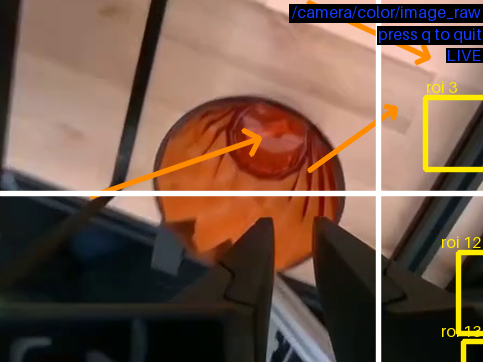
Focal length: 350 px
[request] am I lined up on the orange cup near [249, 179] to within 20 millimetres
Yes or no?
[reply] No
